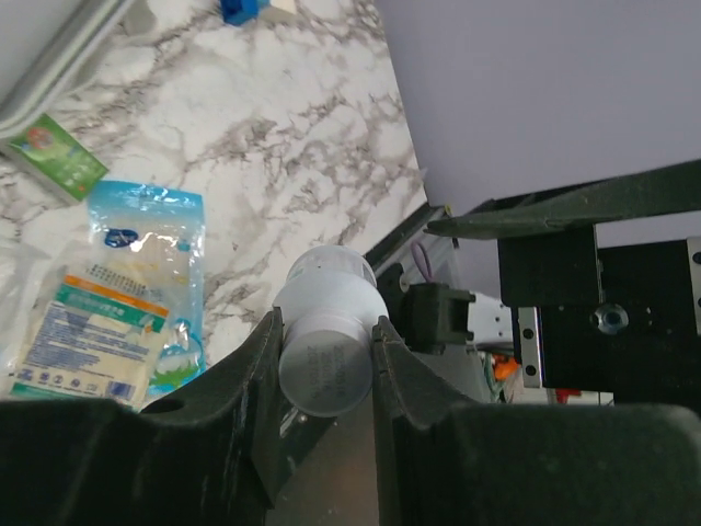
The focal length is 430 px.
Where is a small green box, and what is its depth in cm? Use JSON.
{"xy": [47, 150], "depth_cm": 29.5}
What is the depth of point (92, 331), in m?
0.320
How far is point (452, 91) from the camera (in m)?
0.702
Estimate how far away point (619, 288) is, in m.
0.210
